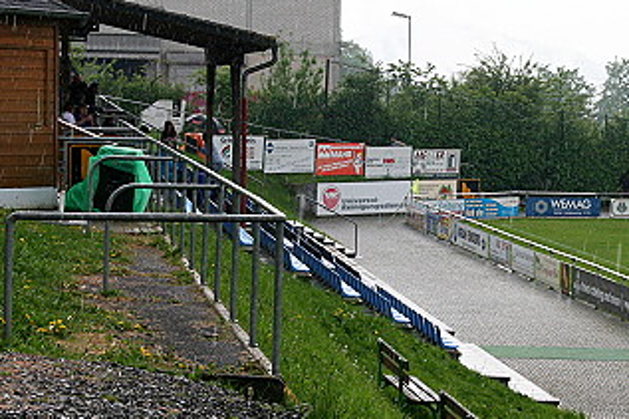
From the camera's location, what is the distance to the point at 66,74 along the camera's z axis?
25.6 meters

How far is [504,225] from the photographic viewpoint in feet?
174

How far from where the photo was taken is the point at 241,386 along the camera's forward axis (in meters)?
8.73

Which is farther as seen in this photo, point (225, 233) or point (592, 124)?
point (592, 124)

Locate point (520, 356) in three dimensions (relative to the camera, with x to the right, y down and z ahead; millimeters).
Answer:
(4185, 2982, 26179)

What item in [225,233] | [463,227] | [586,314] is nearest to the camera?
[225,233]

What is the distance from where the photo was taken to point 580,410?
2119 cm

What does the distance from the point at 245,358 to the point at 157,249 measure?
6665mm

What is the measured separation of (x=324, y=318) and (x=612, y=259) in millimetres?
24640

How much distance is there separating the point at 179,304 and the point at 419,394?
488 cm

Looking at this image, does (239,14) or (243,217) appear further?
(239,14)

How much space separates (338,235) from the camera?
47728 millimetres

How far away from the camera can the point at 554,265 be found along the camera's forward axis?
3598 centimetres

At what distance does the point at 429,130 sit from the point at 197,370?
61.2 metres

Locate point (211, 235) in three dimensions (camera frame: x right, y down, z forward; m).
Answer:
(-1.14, 0.29, 14.53)

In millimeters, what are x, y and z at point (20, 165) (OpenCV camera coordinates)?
(-4322, -644, 19511)

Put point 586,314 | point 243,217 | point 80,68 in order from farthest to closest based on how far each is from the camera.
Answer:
1. point 80,68
2. point 586,314
3. point 243,217

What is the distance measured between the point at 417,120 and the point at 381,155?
45.0ft

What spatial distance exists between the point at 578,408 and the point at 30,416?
15352 mm

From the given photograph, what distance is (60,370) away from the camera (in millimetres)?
8471

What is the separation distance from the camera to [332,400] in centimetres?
881

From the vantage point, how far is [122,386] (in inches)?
324

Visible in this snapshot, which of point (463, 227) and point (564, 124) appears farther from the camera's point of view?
point (564, 124)
